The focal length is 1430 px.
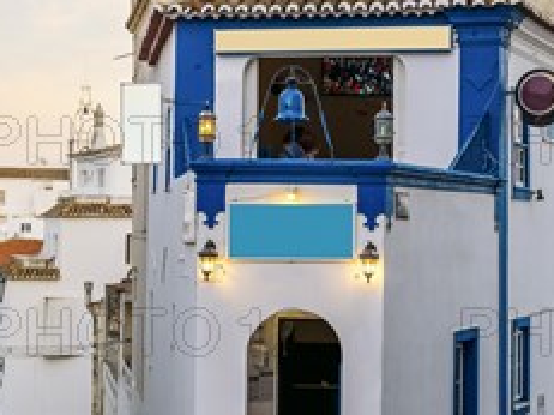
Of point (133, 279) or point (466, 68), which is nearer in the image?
point (466, 68)

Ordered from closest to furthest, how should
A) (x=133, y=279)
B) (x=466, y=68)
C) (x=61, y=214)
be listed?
(x=466, y=68) → (x=133, y=279) → (x=61, y=214)

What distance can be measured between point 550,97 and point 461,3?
6.13 ft

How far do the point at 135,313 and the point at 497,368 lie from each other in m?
8.17

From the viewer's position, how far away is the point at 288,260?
15036mm

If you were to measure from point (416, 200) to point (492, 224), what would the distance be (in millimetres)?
3248

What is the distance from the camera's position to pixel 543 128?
70.9ft

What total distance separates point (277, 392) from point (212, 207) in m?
2.34

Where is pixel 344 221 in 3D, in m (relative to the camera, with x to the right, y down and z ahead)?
(0.70, 0.15, 14.96)

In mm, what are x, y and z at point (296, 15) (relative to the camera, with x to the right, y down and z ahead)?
(256, -2581, 19196)

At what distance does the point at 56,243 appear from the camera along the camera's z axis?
5254cm

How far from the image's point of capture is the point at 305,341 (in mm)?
17378

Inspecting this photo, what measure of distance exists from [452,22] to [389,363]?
5754 mm

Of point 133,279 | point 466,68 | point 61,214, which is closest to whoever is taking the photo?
point 466,68

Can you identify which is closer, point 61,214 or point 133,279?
point 133,279

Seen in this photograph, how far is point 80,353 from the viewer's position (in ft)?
166

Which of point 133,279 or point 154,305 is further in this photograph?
point 133,279

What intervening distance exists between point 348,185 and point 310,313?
1.40 meters

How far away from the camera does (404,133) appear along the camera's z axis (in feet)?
63.2

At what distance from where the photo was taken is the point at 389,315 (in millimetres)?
15067

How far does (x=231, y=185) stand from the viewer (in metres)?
15.1

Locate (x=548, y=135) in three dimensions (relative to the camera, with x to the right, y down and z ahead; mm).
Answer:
(4140, -1101, 22009)

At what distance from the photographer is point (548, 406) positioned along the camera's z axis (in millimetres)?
22615
